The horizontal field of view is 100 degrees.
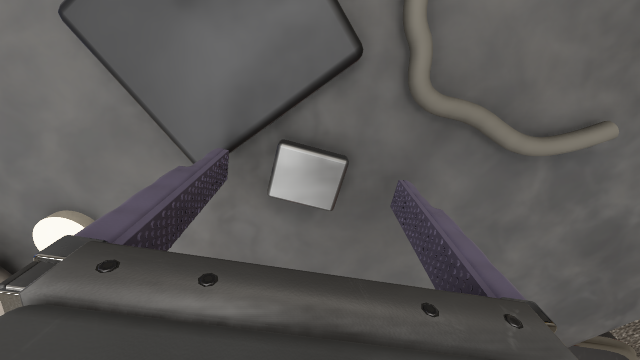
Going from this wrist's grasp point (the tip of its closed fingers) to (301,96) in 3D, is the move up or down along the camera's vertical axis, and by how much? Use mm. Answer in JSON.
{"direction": "up", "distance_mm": 61}

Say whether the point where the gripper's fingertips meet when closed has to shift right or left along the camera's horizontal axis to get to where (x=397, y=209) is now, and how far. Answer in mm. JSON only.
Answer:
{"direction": "right", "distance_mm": 62}

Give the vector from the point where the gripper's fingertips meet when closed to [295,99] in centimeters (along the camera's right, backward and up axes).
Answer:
(-1.3, 1.0, 5.9)

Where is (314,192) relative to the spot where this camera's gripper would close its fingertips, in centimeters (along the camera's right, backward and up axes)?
(0.1, -1.9, -1.1)

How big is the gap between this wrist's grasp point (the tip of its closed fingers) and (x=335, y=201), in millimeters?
36

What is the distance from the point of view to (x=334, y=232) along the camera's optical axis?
10.30 inches

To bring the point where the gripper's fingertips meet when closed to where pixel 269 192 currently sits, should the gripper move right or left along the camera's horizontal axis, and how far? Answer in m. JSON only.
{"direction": "left", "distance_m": 0.037}

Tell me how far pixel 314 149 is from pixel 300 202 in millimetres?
47

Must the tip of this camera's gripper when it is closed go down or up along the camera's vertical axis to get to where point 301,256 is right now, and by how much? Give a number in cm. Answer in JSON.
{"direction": "down", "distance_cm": 7.7}

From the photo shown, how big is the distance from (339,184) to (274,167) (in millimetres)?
55

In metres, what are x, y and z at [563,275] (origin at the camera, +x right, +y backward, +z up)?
(0.256, -0.285, -0.101)

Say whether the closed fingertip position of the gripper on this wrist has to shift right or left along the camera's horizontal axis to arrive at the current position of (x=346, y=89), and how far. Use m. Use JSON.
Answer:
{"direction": "right", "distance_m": 0.026}

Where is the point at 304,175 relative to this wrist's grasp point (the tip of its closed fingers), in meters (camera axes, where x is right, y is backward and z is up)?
(-0.007, -0.014, 0.003)

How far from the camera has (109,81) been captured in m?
0.208

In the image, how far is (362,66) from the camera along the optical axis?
8.12 inches

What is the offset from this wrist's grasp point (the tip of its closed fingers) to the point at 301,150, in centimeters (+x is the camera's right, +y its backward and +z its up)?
(-0.9, -0.6, 2.3)

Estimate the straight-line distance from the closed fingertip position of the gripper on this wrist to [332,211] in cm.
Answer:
5.6

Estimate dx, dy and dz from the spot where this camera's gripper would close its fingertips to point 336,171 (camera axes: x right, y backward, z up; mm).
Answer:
(19, -13, 6)

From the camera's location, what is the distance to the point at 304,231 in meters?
0.261

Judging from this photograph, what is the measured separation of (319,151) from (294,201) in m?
0.048
